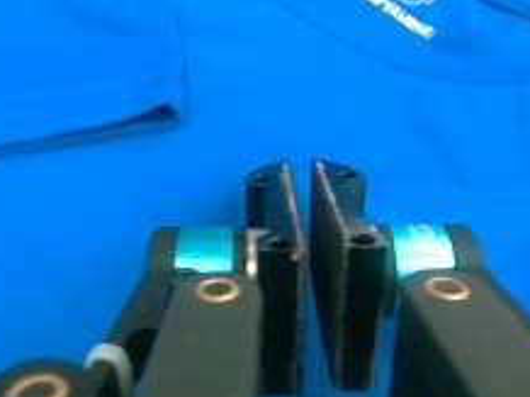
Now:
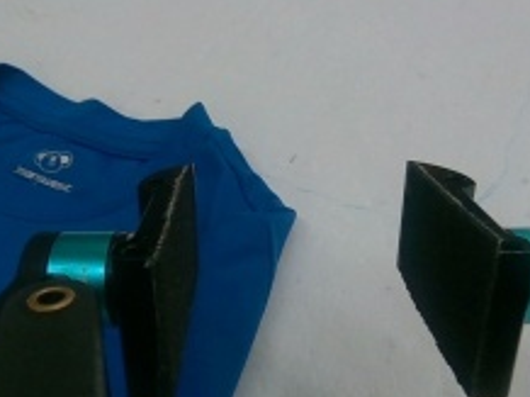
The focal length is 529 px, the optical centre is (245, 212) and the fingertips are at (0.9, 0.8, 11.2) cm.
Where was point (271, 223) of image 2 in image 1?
out of view
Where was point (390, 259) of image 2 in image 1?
out of view
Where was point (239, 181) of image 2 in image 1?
out of view
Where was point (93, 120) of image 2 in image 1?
out of view
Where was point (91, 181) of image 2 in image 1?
[461, 31]
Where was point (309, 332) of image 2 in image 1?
out of view
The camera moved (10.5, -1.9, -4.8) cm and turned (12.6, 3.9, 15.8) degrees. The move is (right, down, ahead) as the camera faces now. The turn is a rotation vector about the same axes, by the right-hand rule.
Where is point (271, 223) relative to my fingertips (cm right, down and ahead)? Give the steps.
Same point in image 1: out of view, so can't triangulate
Estimated depth ≈ 18.7 cm
Right of the camera = (x - centre x) · depth / focal length = (271 - 245) · 18.7 / 529 = 0.9 cm
Down from the camera = (y - centre y) · depth / focal length = (223 - 212) · 18.7 / 529 = 0.4 cm
From the fingertips = (right, down, depth) - fingertips = (0.9, 0.4, 18.7) - (0.9, 0.8, 11.2) = (0.0, -0.4, 7.5) cm
Between the fingers? no
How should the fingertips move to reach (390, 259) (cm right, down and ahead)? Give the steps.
Same point in image 1: out of view, so can't triangulate
Estimated depth ≈ 18.1 cm
Right of the camera = (x - centre x) · depth / focal length = (390 - 245) · 18.1 / 529 = 5.0 cm
Down from the camera = (y - centre y) · depth / focal length = (259 - 212) · 18.1 / 529 = 1.6 cm
From the fingertips = (right, down, depth) - fingertips = (5.0, 1.6, 18.1) - (0.9, 0.8, 11.2) = (4.1, 0.8, 6.9) cm
Between the fingers? no
